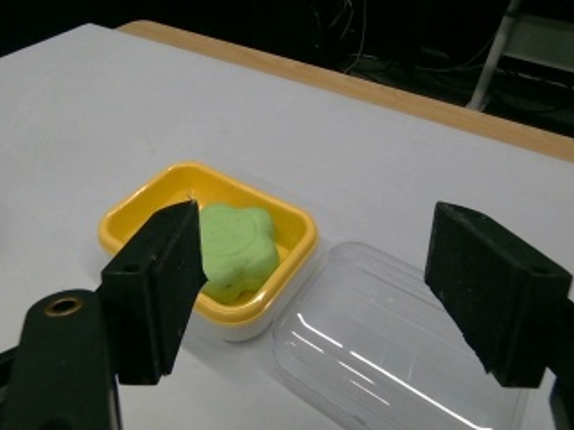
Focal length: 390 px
From where the picture was taken, the surface at (445, 104) is about 0.447 m away.
The distance of the tray located at (296, 223) from the lid located at (386, 350) is about 0.095 m.
The lid located at (386, 350) is at a depth of 0.228 m.
